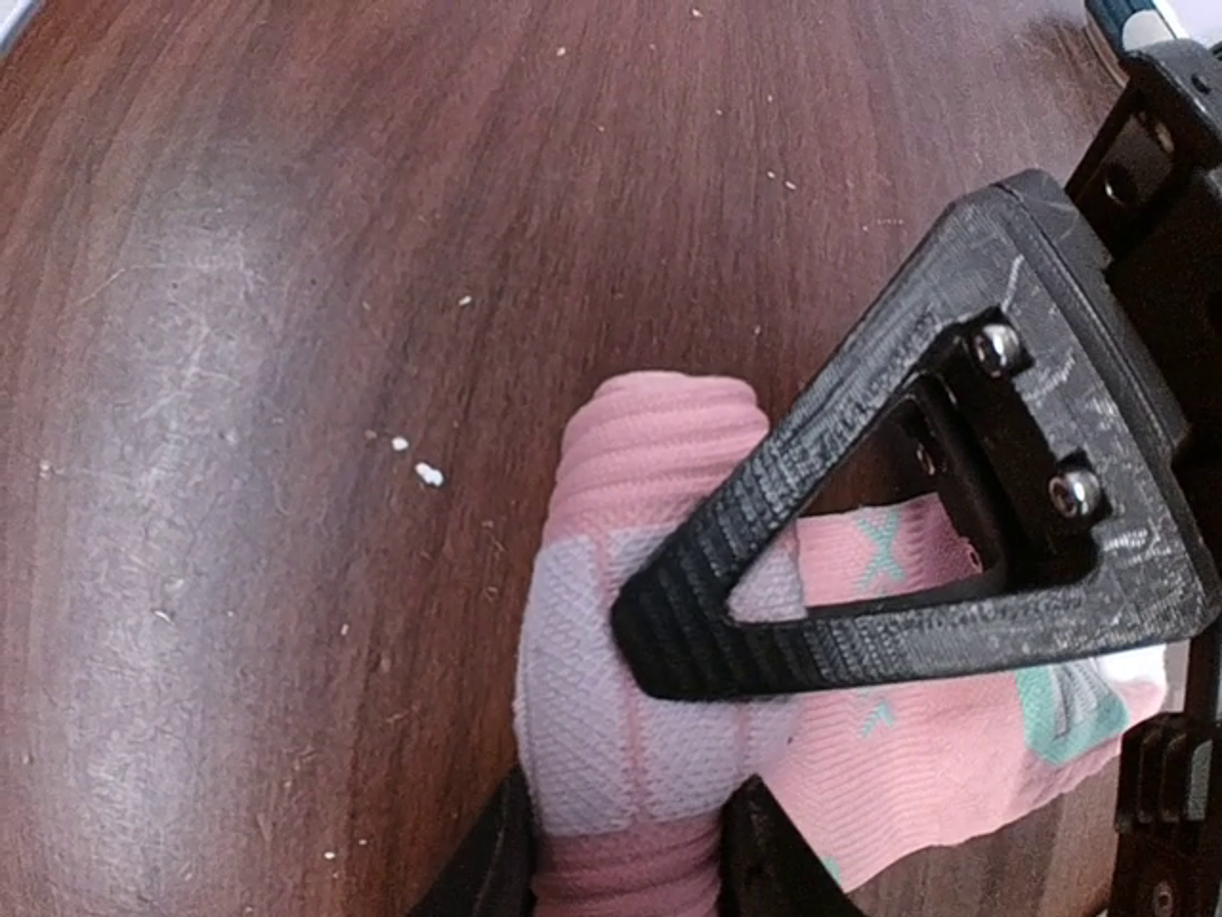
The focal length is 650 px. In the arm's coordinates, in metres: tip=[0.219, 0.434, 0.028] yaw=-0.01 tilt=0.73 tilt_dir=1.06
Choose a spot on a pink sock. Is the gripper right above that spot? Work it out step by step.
Pink sock: at (631, 726)
Going straight down, the gripper lands at: (631, 801)
Offset right in the picture ≈ -0.007 m
Offset up in the picture ≈ 0.017 m
Picture right, in the arm's axes = (cos(yaw), sin(yaw)) = (cos(-0.01), sin(-0.01)) = (1.000, -0.010)
Picture up, in the arm's axes = (-sin(yaw), cos(yaw)) = (0.010, 1.000)
Move = offset right × picture right + offset up × picture up = -0.007 × (1.000, -0.010) + 0.017 × (0.010, 1.000) = (-0.007, 0.017) m
Target = tip + move = (0.219, 0.434) + (-0.007, 0.017) = (0.212, 0.451) m
Length of the move = √((-0.007)² + 0.017²) = 0.018 m
Lined up (within 0.02 m)? 0.018 < 0.02, so yes
